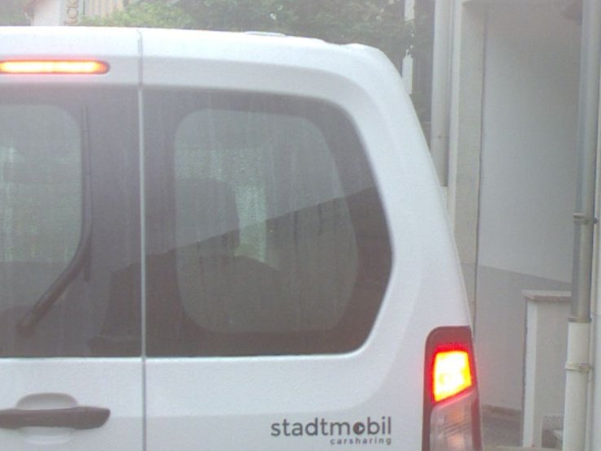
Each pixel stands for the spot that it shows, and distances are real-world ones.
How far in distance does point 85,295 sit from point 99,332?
10 centimetres

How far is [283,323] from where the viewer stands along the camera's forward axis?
556 centimetres

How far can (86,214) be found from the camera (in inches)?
217

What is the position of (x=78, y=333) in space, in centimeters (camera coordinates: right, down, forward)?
(-44, 21, 549)

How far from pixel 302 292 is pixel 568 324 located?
10.2 m

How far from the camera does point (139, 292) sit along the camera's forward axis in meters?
5.55

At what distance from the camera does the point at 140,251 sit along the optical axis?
5525mm

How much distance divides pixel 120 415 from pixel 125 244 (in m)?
0.34

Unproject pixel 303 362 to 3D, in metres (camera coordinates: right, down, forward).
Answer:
(0.01, 0.27, 5.55)

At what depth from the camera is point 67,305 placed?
553cm

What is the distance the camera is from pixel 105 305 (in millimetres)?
5487

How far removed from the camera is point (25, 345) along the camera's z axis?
553 cm

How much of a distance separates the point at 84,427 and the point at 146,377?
6.2 inches

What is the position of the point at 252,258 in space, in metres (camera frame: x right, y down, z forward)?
(-0.10, 0.06, 5.61)

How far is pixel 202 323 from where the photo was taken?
550 centimetres

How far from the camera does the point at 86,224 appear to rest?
5502 millimetres

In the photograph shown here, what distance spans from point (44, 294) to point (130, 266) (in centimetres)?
19
